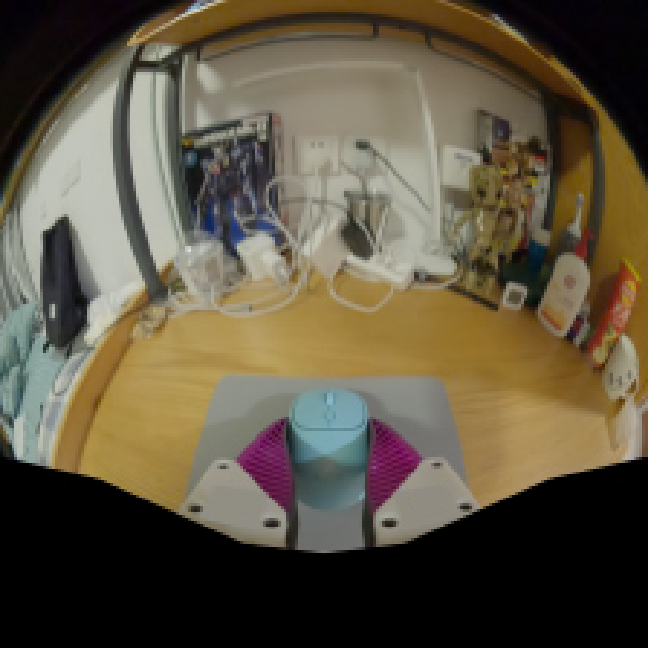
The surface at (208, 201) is 14.7 centimetres above the tabletop.
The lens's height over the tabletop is 23.5 centimetres.
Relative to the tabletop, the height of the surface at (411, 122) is 29.2 centimetres.
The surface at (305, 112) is 30.6 centimetres above the tabletop.
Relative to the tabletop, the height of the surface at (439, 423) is 0.0 centimetres.
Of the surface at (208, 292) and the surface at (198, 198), the surface at (198, 198) is higher.
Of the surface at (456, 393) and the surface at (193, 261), the surface at (193, 261) is higher.
